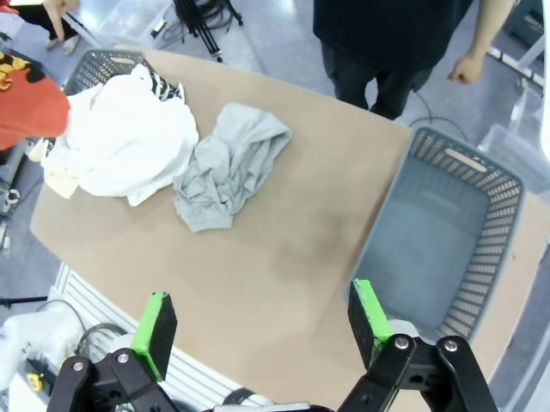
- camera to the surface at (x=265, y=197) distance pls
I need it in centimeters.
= 59.2
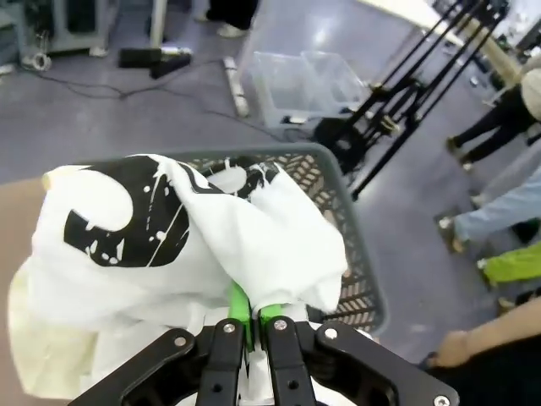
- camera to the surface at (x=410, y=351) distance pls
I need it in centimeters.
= 137.4
